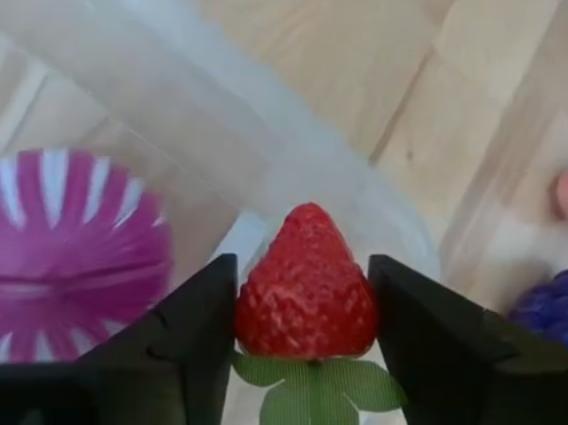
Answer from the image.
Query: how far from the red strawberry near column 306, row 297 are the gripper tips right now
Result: 2.4 cm.
